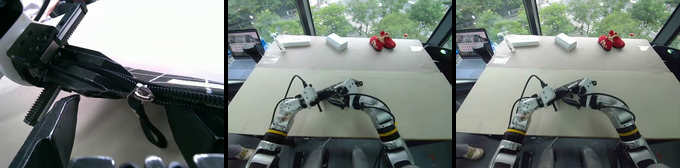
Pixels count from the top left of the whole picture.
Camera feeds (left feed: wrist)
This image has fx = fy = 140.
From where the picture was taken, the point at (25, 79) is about 12.4 centimetres away.
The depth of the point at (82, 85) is 10.2 centimetres.
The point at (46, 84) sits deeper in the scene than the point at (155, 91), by 6.2 centimetres.
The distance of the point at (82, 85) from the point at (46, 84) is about 5.2 centimetres.
